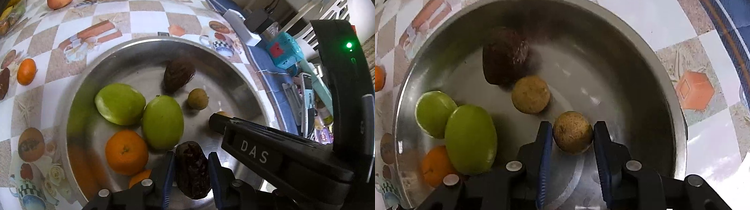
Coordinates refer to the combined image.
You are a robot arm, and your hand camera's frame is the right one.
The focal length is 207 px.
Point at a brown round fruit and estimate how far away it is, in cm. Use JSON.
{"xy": [573, 132], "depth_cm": 11.7}
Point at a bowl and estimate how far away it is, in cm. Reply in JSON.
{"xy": [656, 76], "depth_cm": 11.0}
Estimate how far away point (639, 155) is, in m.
0.122
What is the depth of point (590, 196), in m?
0.126
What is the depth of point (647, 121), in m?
0.119
